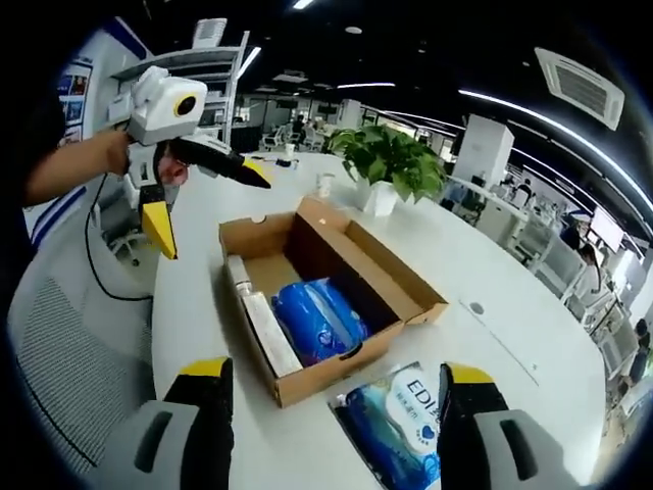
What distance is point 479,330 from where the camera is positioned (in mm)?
355

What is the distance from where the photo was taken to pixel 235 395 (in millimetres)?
200

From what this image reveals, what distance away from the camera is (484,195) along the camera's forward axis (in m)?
2.66

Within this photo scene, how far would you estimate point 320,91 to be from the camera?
199.69 inches

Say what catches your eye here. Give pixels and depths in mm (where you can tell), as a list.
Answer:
- potted green plant [393,158]: 557 mm
- grey mesh chair [61,347]
- open brown cardboard shoe box [400,306]
- soft blue pack [318,319]: 249 mm
- blue-and-white wet wipes pack [403,424]: 150 mm
- slim white box [267,332]: 215 mm

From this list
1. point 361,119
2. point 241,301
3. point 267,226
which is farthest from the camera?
point 361,119

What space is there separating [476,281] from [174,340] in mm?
677

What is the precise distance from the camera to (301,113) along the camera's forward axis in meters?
5.41

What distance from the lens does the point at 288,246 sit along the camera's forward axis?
0.44m

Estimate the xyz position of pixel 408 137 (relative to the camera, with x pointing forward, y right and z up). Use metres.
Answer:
(0.515, 0.205, 0.360)

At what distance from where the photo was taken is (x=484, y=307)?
0.42 m

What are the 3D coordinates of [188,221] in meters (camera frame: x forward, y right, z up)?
(0.482, -0.407, 0.117)

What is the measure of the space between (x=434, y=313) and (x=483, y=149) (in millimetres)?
5798

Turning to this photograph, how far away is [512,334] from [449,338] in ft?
0.68

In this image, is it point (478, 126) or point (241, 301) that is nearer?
point (241, 301)

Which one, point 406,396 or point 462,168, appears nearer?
point 406,396

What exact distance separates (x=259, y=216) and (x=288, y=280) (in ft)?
0.89

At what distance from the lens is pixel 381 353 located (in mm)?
252
